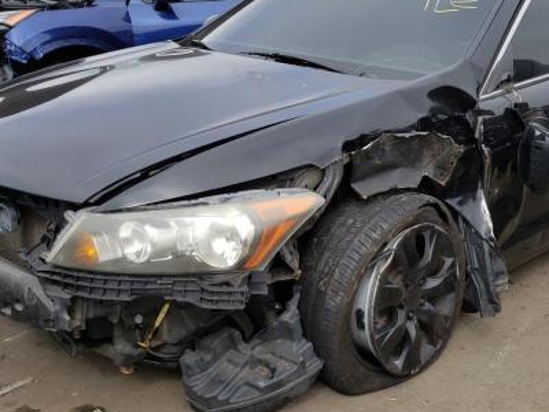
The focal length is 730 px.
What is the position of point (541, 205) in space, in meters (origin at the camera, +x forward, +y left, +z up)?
(3.09, -1.14, 0.00)

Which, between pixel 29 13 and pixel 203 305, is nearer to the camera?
pixel 203 305

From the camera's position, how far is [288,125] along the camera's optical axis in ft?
7.35

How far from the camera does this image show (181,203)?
2.02 metres

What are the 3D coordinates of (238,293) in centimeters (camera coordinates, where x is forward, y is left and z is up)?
(205, 10, -24)

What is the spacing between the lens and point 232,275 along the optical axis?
203 centimetres

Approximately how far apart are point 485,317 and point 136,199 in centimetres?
160

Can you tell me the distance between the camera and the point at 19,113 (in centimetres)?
258

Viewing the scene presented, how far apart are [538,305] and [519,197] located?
0.64 m

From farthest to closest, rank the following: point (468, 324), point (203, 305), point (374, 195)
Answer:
point (468, 324), point (374, 195), point (203, 305)

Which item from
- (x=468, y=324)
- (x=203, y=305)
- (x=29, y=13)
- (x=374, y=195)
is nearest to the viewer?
(x=203, y=305)

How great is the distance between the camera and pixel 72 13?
16.6ft

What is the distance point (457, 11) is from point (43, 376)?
7.00ft

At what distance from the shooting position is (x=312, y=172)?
7.41ft

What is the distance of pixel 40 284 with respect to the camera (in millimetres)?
2110

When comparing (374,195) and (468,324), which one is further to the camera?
(468,324)

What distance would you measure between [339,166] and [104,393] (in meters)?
1.13

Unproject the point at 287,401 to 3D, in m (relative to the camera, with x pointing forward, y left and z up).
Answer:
(2.32, -0.04, -0.61)

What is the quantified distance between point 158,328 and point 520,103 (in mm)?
1657

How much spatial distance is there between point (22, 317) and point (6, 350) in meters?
0.79

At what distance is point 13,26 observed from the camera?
4.82 meters

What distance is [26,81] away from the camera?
3096mm

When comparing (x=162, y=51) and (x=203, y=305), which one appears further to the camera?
(x=162, y=51)
